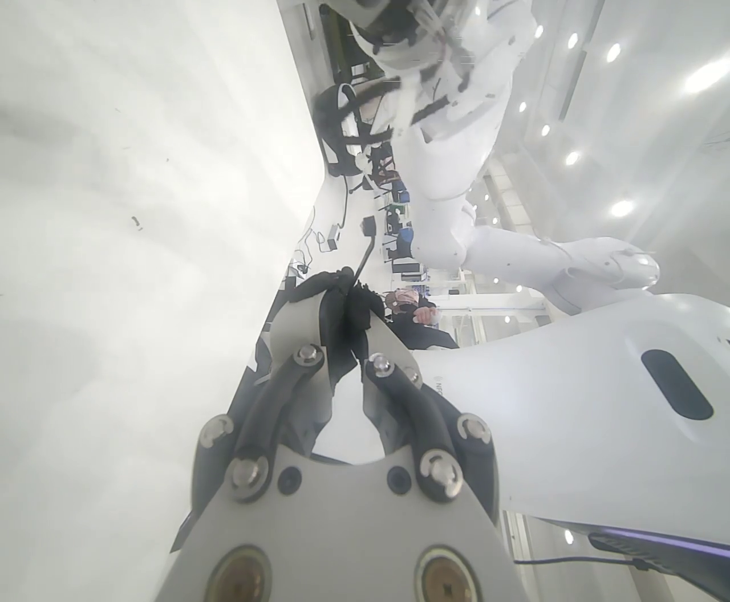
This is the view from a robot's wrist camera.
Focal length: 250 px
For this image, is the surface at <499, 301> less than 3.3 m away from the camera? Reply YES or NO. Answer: NO
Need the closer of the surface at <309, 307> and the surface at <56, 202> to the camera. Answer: The surface at <309, 307>
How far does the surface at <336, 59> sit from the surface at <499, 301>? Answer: 4.766 m
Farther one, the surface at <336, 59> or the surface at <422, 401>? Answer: The surface at <336, 59>
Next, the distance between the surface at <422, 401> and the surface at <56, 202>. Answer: 0.266 m
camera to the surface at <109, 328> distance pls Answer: 0.204 m
